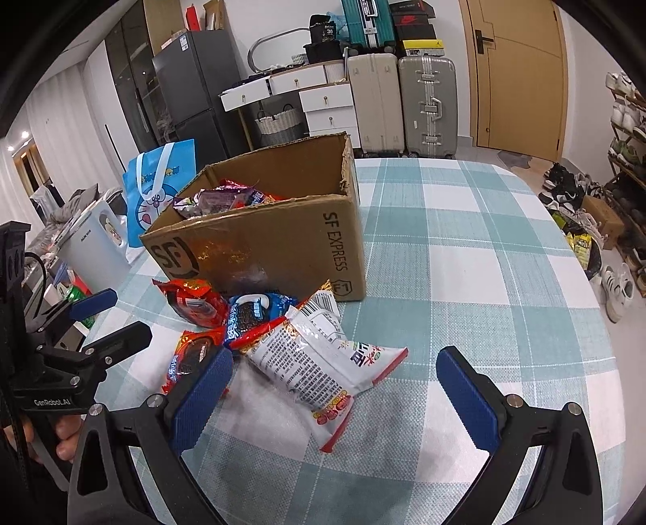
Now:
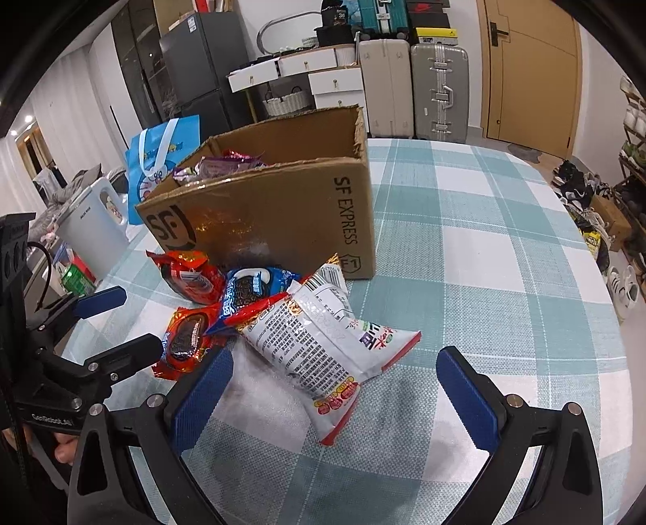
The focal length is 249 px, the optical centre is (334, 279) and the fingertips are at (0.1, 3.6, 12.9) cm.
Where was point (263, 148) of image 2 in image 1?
[258, 177]
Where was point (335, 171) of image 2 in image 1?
[324, 207]
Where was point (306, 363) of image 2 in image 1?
[304, 380]
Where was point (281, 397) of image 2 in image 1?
[283, 411]
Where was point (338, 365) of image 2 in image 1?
[333, 380]
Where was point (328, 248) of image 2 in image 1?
[321, 275]
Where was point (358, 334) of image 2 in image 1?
[349, 353]
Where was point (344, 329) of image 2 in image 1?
[337, 349]
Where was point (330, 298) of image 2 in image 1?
[323, 322]
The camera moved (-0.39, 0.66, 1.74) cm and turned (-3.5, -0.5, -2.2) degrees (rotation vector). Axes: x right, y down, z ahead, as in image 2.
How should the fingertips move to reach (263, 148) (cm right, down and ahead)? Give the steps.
Match in image 1: (258, 177)
Lens distortion: too large to triangulate
Estimated depth: about 27.2 cm
Right of the camera: about -8.9 cm
Down from the camera: about -16.5 cm
From the fingertips = (right, down, depth) - fingertips = (-8.9, -16.5, 27.2) - (0.1, 3.6, 12.9) = (-9.0, -20.1, 14.3) cm
Between the fingers? no
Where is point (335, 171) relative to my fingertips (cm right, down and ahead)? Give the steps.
Match in image 1: (324, 207)
Lens distortion: too large to triangulate
Estimated depth: about 13.0 cm
Right of the camera: about 0.0 cm
Down from the camera: about -6.1 cm
From the fingertips = (right, down, depth) - fingertips = (0.0, -6.1, 13.0) - (0.1, 3.6, 12.9) = (-0.1, -9.7, 0.1) cm
Between the fingers? no
